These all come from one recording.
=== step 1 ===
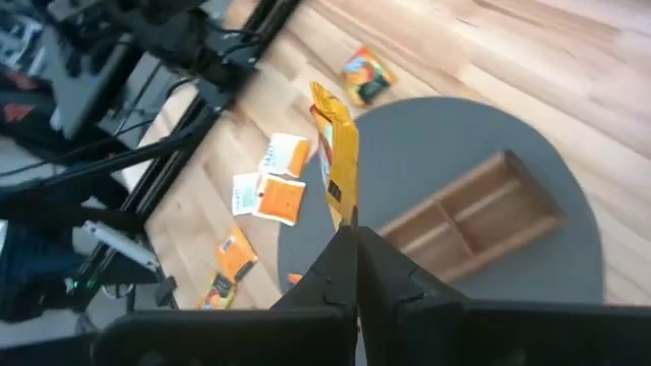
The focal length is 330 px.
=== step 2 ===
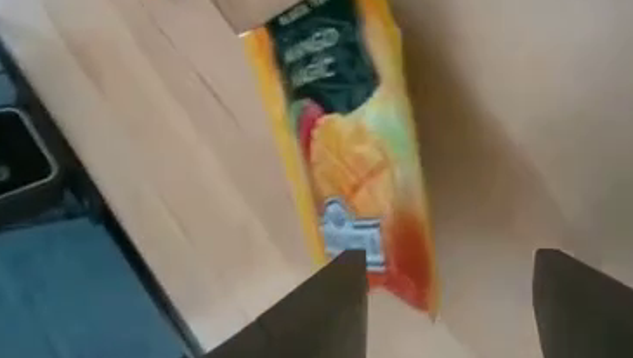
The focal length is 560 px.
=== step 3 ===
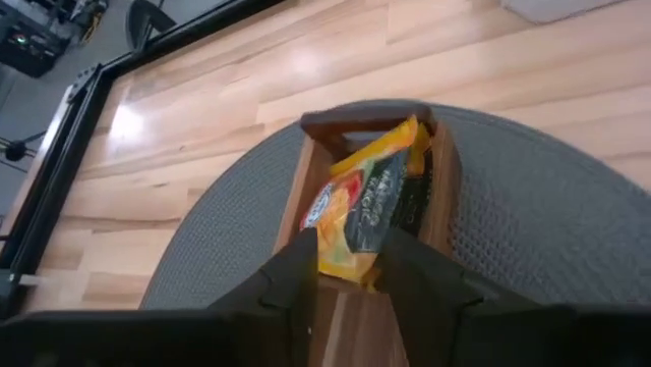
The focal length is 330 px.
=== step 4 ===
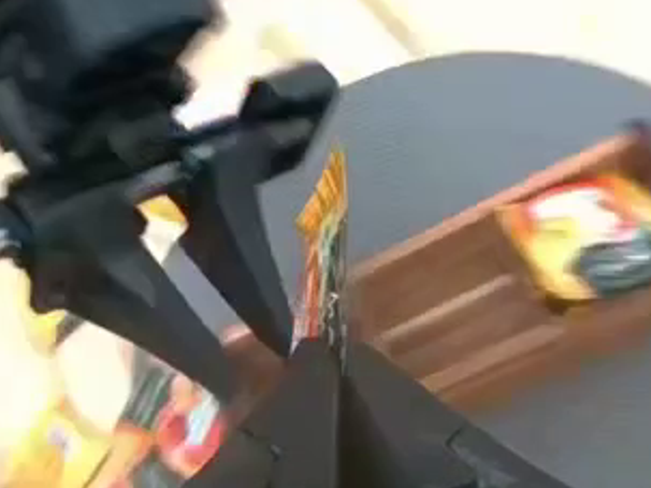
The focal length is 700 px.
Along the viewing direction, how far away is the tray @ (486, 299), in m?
About 0.379 metres.

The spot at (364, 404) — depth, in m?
About 0.082 metres.

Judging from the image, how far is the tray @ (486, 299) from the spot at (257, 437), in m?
About 0.321 metres.

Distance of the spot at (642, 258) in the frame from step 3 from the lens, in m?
About 0.137 metres.

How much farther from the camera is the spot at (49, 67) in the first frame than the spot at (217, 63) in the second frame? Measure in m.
0.839 metres.

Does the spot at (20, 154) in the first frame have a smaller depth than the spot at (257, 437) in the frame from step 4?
No.

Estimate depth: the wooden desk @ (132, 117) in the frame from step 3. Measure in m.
About 0.436 metres.

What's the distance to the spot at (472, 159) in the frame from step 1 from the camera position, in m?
About 0.369 metres.

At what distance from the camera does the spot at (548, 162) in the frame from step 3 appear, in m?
About 0.168 metres.

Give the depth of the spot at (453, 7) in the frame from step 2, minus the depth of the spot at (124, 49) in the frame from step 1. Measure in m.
-0.674 metres.

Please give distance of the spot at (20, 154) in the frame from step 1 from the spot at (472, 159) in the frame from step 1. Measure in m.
About 1.981 metres.

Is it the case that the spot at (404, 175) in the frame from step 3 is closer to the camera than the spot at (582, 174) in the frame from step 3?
Yes.

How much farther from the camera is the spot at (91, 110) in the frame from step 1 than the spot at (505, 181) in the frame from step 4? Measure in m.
0.404 metres.

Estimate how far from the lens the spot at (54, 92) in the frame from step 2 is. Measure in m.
About 0.284 metres.

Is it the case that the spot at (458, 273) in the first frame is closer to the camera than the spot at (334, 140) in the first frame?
No.

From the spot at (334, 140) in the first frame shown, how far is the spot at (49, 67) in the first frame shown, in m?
About 1.288 metres.

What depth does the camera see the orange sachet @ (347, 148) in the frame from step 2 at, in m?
About 0.128 metres.

